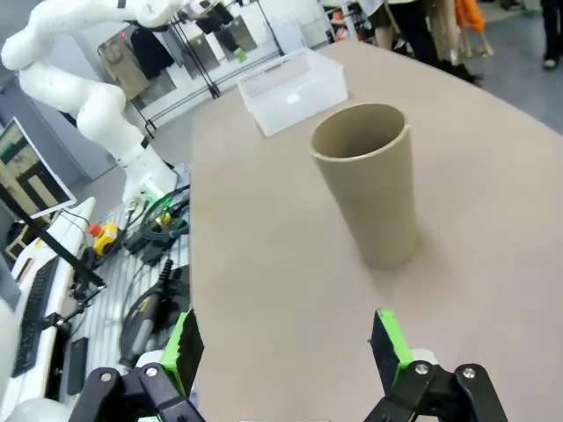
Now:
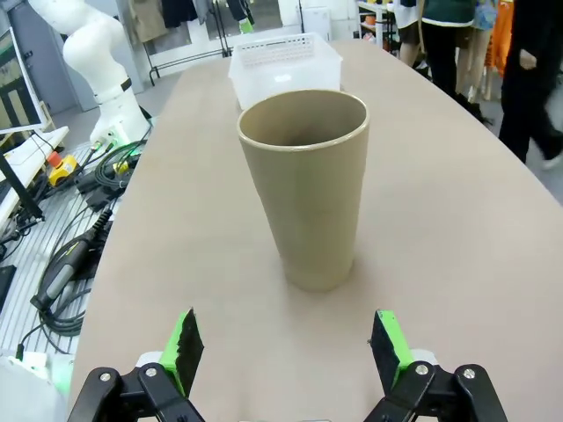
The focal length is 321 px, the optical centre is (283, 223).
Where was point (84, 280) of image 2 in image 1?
[164, 329]
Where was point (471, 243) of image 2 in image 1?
[502, 192]
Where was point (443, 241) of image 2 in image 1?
[480, 197]
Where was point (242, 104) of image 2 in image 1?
[266, 131]
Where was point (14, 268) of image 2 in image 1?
[86, 339]
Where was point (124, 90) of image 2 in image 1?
[145, 147]
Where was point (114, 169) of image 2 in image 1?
[158, 222]
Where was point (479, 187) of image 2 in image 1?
[494, 144]
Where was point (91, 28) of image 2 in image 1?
[96, 99]
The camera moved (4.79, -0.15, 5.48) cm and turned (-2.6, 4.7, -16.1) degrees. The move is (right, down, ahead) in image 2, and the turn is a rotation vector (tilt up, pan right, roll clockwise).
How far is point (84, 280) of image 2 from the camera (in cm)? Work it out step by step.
Match in image 1: (164, 329)
Lens distortion: too large to triangulate
Estimated depth: about 52.4 cm
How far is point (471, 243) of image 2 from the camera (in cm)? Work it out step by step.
Match in image 1: (502, 192)
Lens distortion: too large to triangulate
Estimated depth: about 29.4 cm
